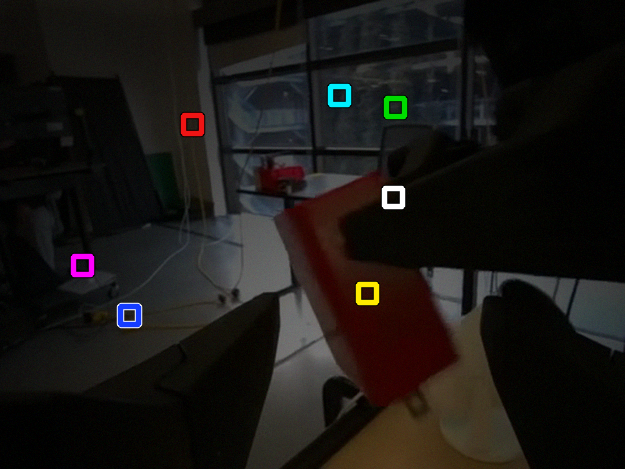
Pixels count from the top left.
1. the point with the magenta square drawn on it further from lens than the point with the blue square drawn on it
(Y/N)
Y
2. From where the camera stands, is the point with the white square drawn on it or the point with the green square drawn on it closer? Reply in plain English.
Between the point with the green square drawn on it and the point with the white square drawn on it, the nearer to the camera turns out to be the point with the white square drawn on it.
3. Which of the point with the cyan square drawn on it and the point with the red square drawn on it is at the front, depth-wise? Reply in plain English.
The point with the cyan square drawn on it and the point with the red square drawn on it differ in depth, and the closer of them is the point with the cyan square drawn on it.
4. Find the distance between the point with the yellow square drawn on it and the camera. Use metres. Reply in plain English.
The estimated depth of the point with the yellow square drawn on it from the camera is 0.1 m.
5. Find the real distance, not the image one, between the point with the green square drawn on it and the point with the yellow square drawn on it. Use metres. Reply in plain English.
Measured point to point, the point with the green square drawn on it and the point with the yellow square drawn on it are 3.7 m apart.
